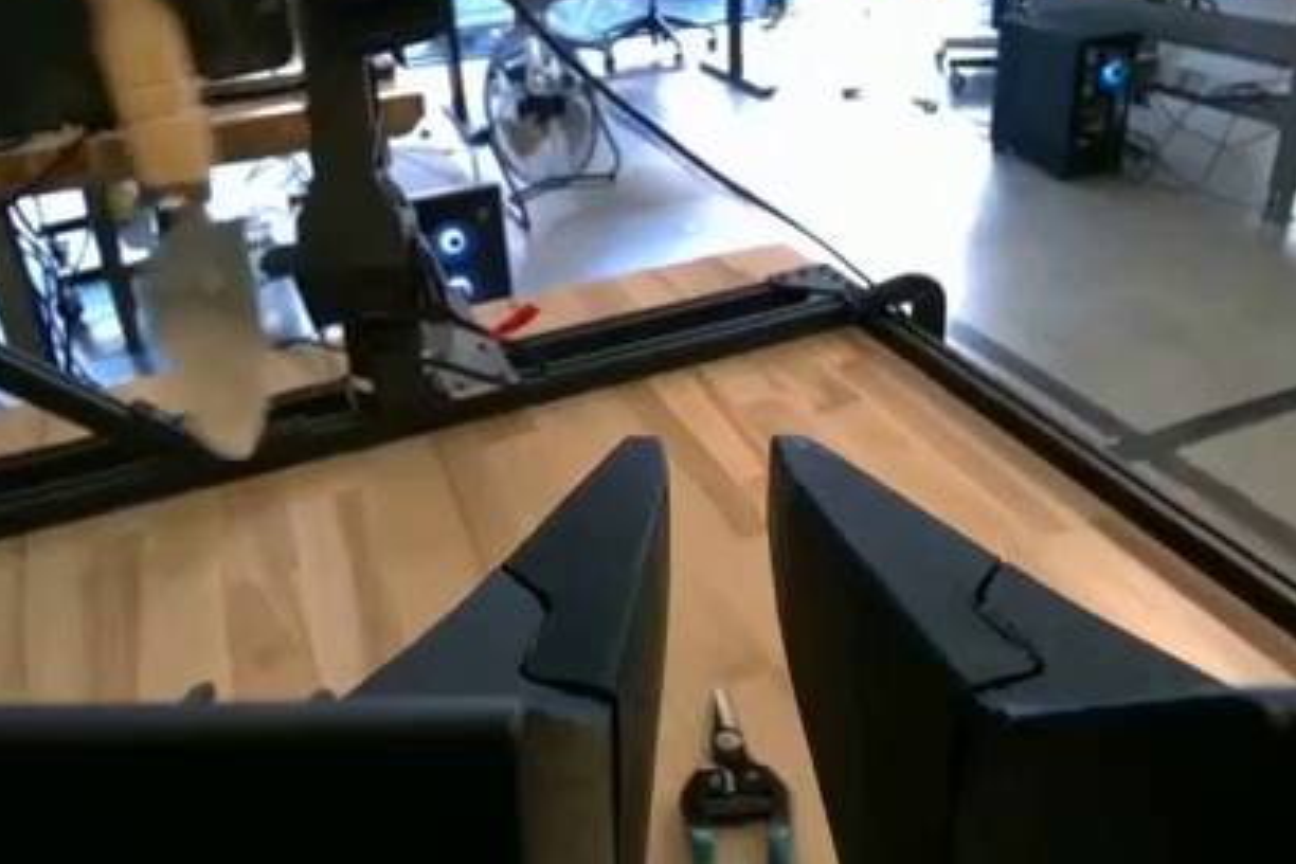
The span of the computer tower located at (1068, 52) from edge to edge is 0.45 m.
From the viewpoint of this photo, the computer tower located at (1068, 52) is 3.35 m away.
